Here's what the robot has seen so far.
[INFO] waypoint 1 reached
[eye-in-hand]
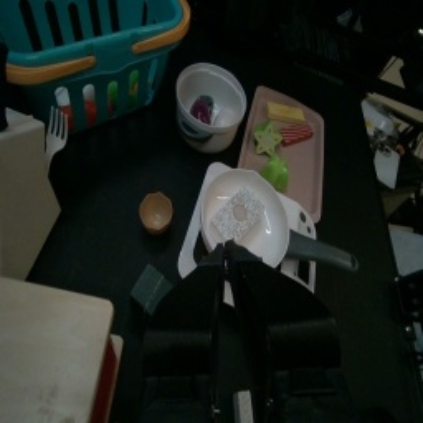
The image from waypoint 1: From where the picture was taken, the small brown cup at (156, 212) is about 361 mm away.
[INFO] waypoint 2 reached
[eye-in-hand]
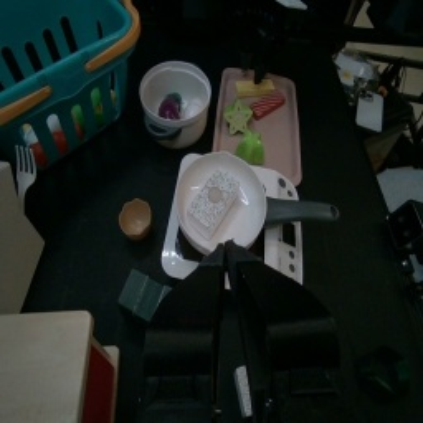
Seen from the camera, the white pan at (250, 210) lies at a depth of 334 mm.
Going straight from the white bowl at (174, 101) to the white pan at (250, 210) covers 227 mm.
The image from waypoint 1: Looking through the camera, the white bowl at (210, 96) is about 478 mm away.
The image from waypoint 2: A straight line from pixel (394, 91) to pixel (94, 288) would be 1007 mm long.
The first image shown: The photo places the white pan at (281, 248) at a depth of 320 mm.
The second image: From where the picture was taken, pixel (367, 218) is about 411 mm away.
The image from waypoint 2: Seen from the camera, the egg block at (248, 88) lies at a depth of 508 mm.
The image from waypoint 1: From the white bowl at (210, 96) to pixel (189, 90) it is 44 mm.
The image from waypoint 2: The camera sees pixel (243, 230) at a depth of 323 mm.
